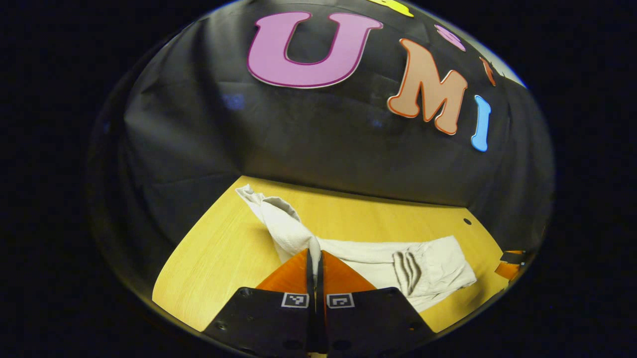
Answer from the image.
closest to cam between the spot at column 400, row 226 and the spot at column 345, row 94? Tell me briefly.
The spot at column 345, row 94, by the look of it.
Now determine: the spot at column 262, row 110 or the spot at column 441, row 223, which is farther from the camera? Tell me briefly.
I'd go with the spot at column 441, row 223.
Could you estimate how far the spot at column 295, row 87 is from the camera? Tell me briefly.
I'd say 32.3 centimetres.
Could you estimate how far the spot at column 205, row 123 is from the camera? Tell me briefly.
35.4 centimetres or so.
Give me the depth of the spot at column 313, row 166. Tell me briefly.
It's roughly 47.2 centimetres from the lens.
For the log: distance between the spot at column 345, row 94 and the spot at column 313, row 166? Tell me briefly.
That's roughly 25.0 centimetres.
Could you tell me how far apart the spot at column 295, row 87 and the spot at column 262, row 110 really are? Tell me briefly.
Straight line: 11.3 centimetres.
